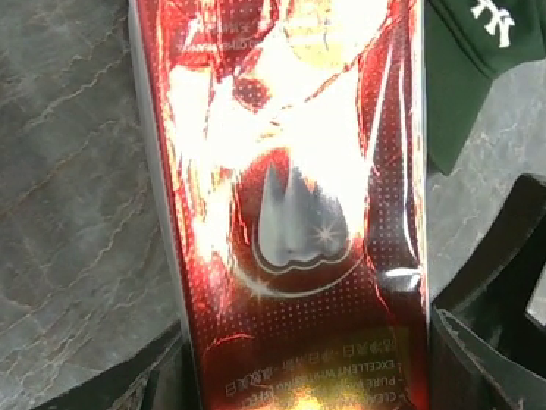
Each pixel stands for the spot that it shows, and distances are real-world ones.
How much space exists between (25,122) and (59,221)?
0.039 metres

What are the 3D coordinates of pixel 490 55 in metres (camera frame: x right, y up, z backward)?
(0.138, 0.095, -0.360)

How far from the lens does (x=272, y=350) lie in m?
0.115

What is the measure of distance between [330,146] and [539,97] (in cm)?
48.6

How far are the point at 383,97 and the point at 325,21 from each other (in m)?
0.018

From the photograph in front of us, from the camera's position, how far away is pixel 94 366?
0.233 m

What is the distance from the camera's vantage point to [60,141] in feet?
0.779

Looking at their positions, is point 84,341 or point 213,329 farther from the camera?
point 84,341

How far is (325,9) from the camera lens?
4.17 inches

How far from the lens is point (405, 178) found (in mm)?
113

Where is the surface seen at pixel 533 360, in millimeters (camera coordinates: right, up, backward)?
(89, -53, -185)

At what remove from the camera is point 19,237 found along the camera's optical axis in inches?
8.77

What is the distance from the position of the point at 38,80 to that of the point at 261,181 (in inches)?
6.29

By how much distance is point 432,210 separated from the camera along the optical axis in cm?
39.4

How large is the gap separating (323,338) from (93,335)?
0.146 m

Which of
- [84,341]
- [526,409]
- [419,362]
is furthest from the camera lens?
[84,341]

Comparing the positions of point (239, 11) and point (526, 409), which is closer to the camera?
point (526, 409)

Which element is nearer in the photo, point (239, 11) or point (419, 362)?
point (239, 11)

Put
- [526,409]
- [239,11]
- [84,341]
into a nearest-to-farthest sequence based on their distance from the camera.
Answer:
[526,409]
[239,11]
[84,341]

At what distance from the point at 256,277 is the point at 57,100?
6.30 inches

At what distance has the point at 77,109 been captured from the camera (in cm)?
24.4

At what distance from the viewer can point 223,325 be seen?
11.3 cm

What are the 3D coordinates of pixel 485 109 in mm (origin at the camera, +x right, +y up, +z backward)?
(171, 77, -456)
